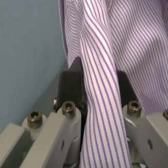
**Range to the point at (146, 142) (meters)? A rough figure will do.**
0.09m

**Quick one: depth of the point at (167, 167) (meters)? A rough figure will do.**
0.07m

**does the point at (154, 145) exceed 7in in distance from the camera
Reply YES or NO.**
NO

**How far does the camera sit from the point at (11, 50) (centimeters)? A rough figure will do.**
57cm

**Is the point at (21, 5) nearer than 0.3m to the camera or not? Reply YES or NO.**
NO

